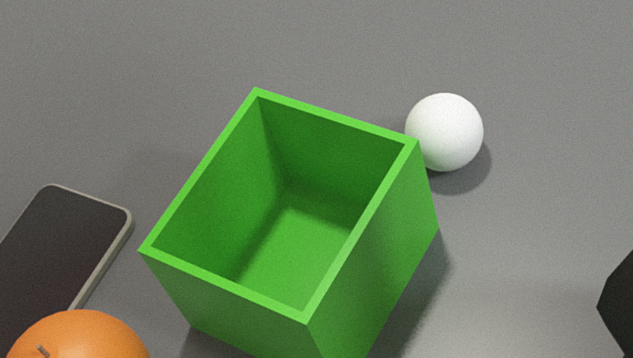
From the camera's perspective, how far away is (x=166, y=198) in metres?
0.594

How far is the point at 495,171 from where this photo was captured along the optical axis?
0.553 metres

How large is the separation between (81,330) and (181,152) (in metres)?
0.165

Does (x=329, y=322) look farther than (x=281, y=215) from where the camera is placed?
No

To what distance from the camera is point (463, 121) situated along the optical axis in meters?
0.530

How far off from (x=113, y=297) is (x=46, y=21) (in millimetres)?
246

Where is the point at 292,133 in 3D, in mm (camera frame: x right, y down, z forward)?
(-12, -24, 530)

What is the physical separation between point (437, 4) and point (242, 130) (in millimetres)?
187

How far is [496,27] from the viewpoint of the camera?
0.613 metres

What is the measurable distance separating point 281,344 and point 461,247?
0.379 feet

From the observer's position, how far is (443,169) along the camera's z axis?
1.784 ft

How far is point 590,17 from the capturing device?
1.973 feet

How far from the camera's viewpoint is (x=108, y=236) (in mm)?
577

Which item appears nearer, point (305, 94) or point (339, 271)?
point (339, 271)

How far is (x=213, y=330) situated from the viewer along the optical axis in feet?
1.716

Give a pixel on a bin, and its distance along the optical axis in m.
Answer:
(294, 230), 0.557 m

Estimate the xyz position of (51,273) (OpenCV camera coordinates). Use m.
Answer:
(-0.151, 0.054, 0.570)
